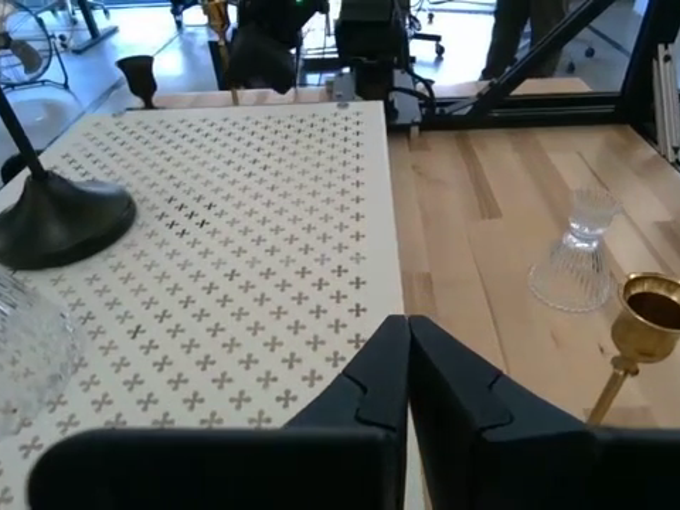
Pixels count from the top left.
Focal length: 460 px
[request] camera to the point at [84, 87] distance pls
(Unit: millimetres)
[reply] 3452 millimetres
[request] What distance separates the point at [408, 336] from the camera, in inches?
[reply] 3.6 inches
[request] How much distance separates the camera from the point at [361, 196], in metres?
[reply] 0.260 metres
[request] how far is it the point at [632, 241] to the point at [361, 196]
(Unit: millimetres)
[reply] 344 millimetres
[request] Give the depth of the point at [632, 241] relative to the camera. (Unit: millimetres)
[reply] 449 millimetres
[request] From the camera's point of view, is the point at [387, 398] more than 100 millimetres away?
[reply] no
